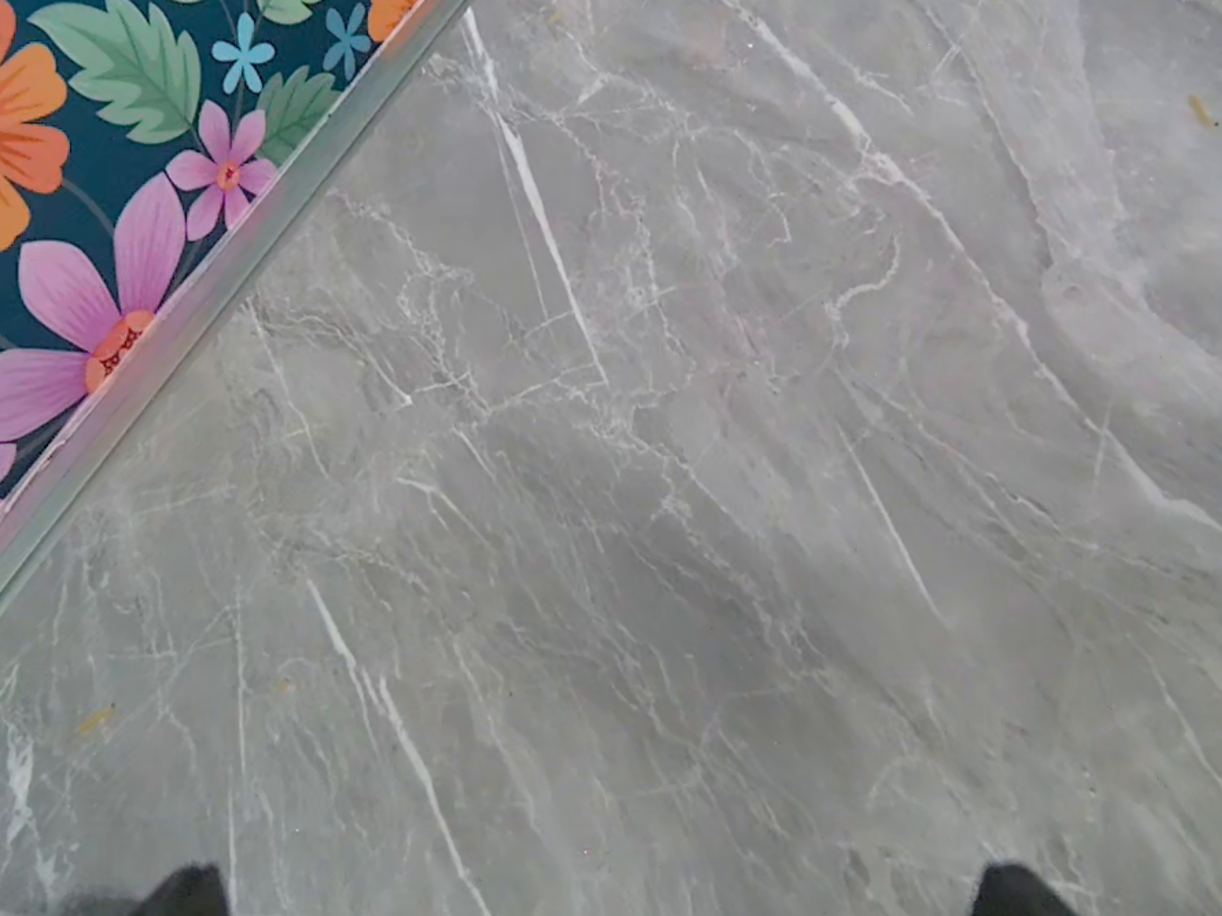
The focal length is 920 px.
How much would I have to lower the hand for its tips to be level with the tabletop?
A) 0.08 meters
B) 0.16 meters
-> B) 0.16 meters
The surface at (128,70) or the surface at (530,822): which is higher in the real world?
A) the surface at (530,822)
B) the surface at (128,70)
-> B) the surface at (128,70)
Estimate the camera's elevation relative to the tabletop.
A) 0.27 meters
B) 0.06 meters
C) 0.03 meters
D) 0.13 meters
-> A) 0.27 meters
